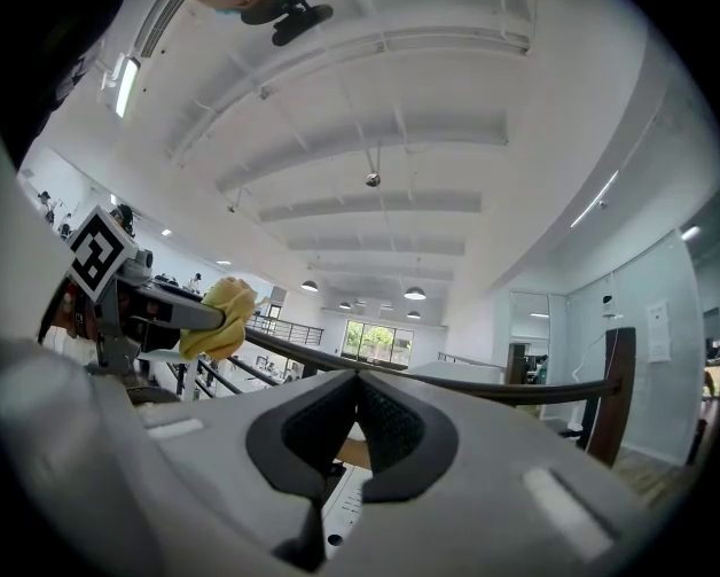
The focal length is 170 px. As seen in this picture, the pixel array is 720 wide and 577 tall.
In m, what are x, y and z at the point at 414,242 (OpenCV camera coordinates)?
(1.453, -1.221, 4.426)

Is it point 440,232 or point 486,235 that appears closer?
point 486,235

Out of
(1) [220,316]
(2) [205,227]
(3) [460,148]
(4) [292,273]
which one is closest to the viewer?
(1) [220,316]

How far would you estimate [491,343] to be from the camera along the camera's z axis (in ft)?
8.705

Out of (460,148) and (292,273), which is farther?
(292,273)

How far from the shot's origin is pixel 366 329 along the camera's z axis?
6.817m

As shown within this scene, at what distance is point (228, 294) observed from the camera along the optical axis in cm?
18.6

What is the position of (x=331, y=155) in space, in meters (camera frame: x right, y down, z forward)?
(-0.427, -2.043, 2.251)

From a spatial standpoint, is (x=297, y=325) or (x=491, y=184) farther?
(x=297, y=325)

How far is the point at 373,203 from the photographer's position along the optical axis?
3523 mm

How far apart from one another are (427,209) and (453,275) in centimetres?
296.9

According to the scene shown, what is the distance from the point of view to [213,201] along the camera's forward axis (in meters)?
3.450

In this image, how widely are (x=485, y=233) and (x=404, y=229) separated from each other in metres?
1.924

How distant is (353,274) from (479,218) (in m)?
4.322

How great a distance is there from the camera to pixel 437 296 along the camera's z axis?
6.377m

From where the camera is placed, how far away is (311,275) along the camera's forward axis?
6455 millimetres

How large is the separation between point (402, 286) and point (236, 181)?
19.175ft

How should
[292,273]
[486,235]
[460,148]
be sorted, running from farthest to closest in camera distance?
[292,273] → [486,235] → [460,148]

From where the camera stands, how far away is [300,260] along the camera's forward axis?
6.104m

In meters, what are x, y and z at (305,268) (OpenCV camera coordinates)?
(-2.019, -0.721, 6.232)

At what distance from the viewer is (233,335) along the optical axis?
17.5 centimetres

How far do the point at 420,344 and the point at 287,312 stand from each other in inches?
199.83

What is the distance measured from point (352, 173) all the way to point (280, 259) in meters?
3.772
